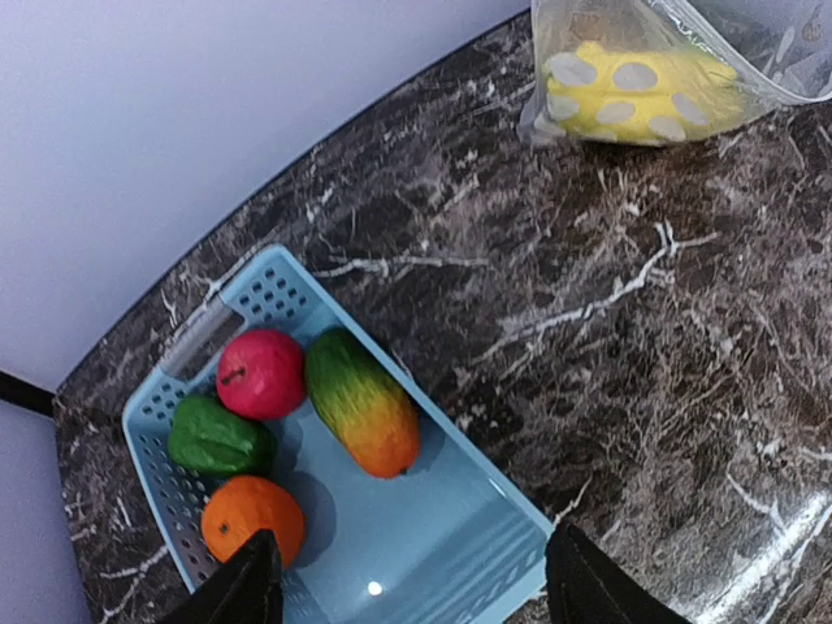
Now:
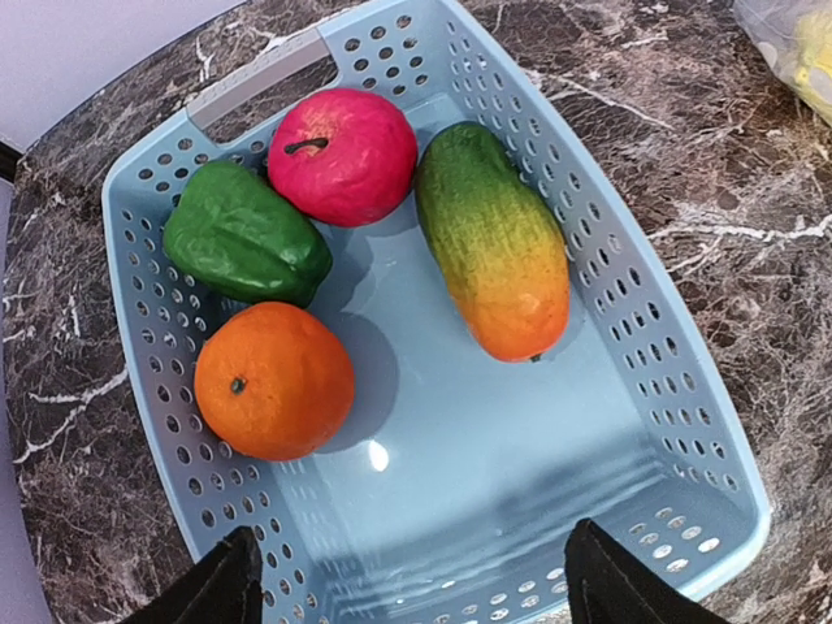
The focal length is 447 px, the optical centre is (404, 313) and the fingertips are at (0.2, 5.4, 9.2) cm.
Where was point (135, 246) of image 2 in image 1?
[152, 457]
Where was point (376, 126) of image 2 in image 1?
[266, 355]
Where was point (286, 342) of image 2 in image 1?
[245, 498]
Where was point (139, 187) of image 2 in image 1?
[146, 419]
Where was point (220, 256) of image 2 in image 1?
[203, 455]
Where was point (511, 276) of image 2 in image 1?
[360, 426]
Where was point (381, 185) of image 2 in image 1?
[283, 389]
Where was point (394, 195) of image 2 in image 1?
[297, 391]
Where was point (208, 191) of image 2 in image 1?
[186, 417]
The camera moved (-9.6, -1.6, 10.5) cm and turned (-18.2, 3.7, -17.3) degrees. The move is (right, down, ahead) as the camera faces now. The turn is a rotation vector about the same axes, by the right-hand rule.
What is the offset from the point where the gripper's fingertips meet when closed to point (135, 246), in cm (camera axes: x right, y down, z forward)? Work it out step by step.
Same point in image 1: (152, 457)
Lens distortion: too large to triangulate
Depth by eye ≈ 20.5 cm
Right of the camera ≈ -14.2 cm
Down from the camera ≈ -3.6 cm
From the fingertips = (right, down, depth) - fingertips = (-14.2, -3.6, 20.5) - (0.2, 5.4, 9.2) = (-14.4, -9.0, 11.3) cm
Would the fingertips close on that exact spot? no
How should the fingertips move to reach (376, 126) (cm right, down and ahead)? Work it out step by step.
Same point in image 1: (266, 355)
Lens distortion: small
Without the rotation = (266, 355) rotated by (18.2, -3.7, 17.3) degrees = (244, 162)
Disparity in x = 244 - 376 = -132 px
Pixels from centre = 244 - 404 = -160 px
Depth = (focal length × move right - pixels from centre × move ahead) / disparity = (447 × (-9.6) - (-160) × 10.5) / (-132) = (-4291.2 - (-1680)) / (-132) = -2611.2 / (-132) = 19.8 cm
Right of the camera ≈ -1.3 cm
Down from the camera ≈ -8.8 cm
From the fingertips = (right, down, depth) - fingertips = (-1.3, -8.8, 19.8) - (0.2, 5.4, 9.2) = (-1.5, -14.2, 10.6) cm
Would the fingertips close on that exact spot? no
